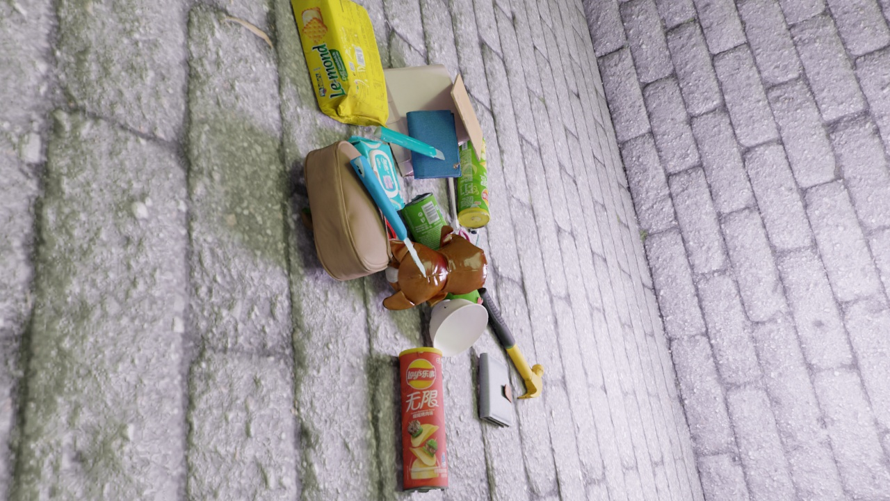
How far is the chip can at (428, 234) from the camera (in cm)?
120.0
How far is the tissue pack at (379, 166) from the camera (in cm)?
109.1
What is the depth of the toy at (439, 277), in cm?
108.4
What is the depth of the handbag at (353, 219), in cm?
95.8
